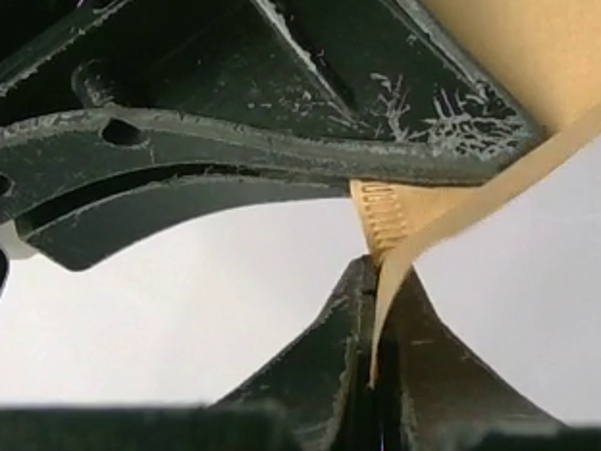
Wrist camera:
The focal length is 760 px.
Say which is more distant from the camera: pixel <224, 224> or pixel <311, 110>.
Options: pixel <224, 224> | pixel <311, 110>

pixel <224, 224>

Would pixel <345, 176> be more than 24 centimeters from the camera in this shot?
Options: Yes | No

No

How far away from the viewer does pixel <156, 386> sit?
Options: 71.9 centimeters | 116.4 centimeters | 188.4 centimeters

71.9 centimeters

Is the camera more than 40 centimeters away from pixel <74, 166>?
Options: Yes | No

No

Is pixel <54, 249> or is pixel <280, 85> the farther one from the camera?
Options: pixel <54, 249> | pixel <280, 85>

pixel <54, 249>

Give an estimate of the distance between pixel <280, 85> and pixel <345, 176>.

2.3 centimeters

